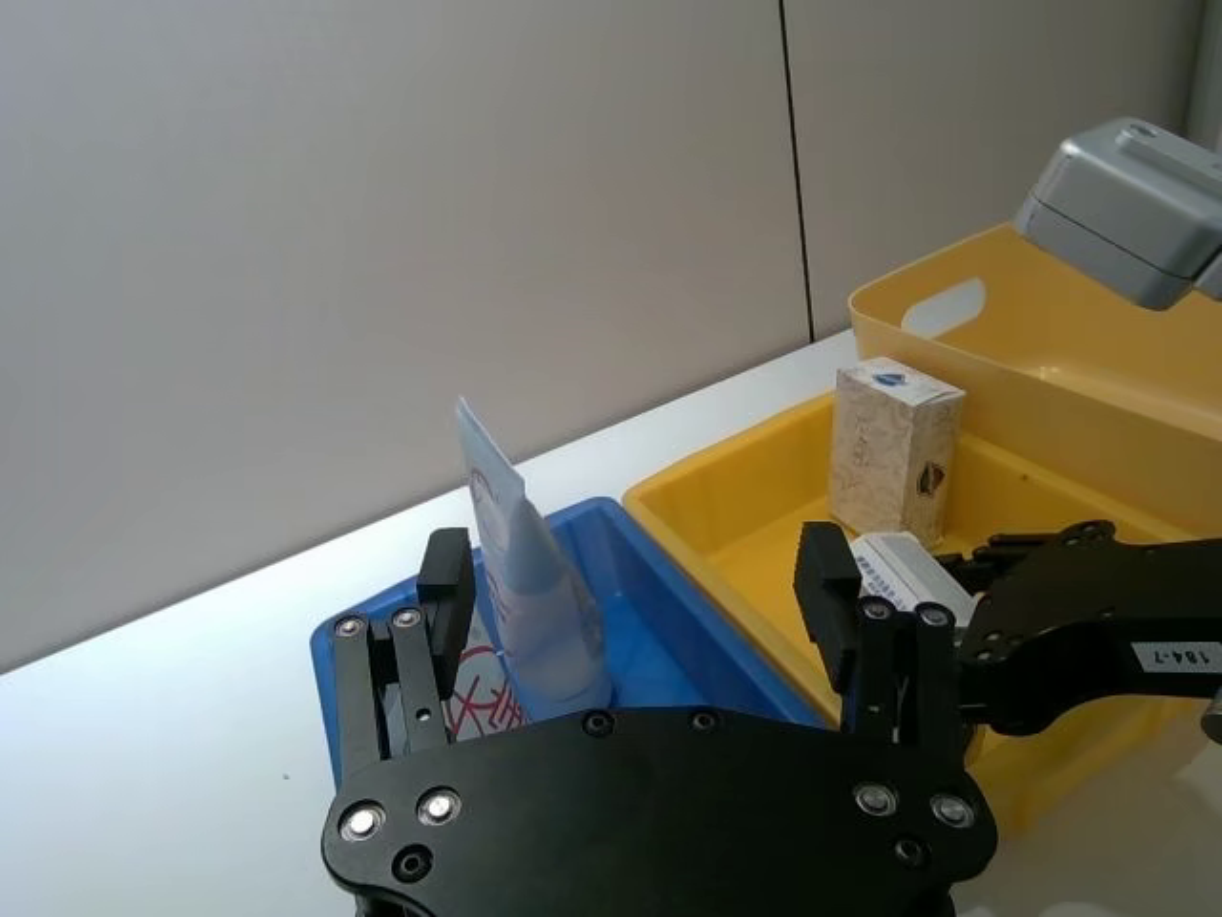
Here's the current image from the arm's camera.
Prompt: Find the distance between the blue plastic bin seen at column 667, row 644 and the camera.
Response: 406 millimetres

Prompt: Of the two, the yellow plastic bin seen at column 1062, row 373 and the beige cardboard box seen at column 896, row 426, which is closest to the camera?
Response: the beige cardboard box

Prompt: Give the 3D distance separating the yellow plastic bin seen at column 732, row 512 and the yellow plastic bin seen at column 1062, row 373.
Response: 298 millimetres

